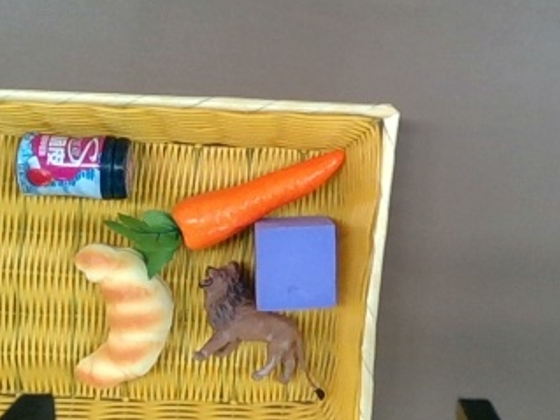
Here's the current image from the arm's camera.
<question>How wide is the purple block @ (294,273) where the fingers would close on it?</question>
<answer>About 60 millimeters across.</answer>
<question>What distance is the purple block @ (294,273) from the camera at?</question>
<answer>Somewhere near 503 millimeters.</answer>
